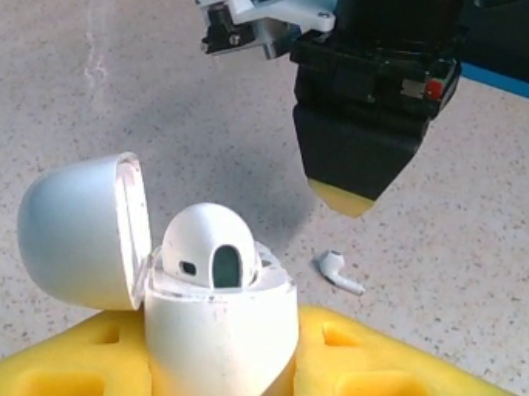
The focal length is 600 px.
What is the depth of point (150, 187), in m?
0.427
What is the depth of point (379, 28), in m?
0.266
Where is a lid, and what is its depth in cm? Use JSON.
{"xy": [85, 243], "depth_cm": 7.7}
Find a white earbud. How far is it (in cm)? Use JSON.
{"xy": [330, 262], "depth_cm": 37.7}
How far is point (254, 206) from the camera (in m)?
0.423
